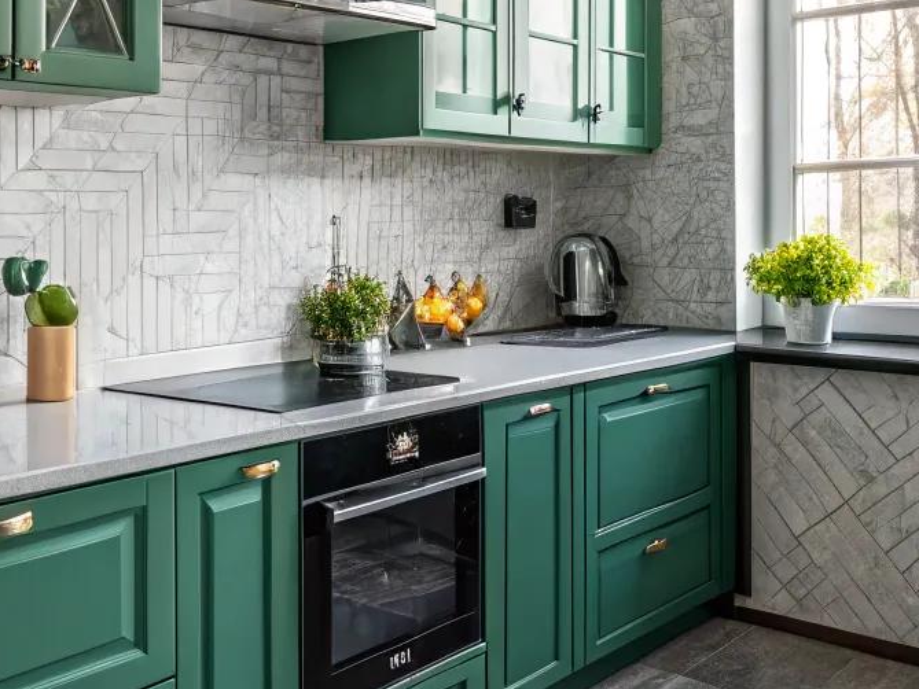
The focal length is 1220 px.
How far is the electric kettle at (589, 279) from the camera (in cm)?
402.3
